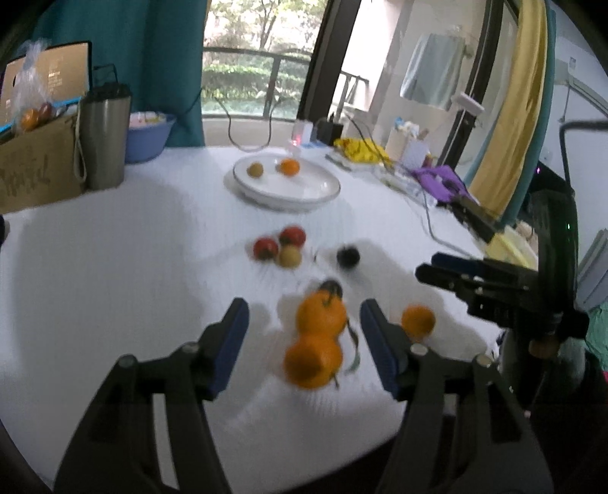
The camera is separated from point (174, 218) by 26.3 cm.
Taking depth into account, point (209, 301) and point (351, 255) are 15.8 cm apart.
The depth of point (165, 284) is 19.0 cm.
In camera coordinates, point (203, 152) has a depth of 44.2 cm.
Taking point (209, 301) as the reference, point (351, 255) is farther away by 6.6 cm.
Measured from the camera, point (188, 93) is 35.7 cm away.
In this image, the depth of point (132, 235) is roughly 22.0 cm.
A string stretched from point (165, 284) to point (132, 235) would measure 8.9 cm.
